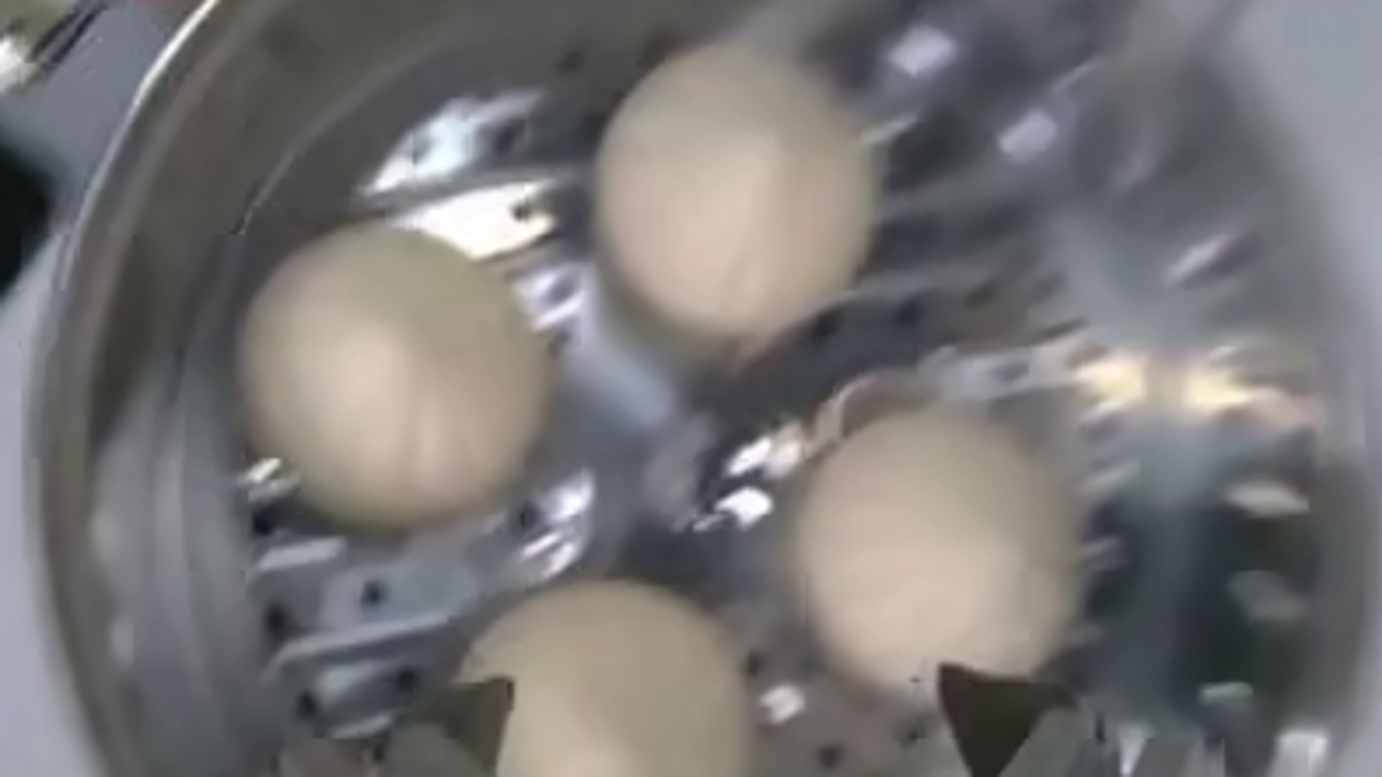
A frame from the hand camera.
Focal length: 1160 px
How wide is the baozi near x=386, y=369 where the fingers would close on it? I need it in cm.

Close to 7.1 cm.

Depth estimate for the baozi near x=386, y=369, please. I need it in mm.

Its depth is about 261 mm.

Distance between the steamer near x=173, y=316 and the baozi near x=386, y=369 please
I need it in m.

Somewhere around 0.058 m.

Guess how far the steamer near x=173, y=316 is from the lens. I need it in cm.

27.5 cm or so.

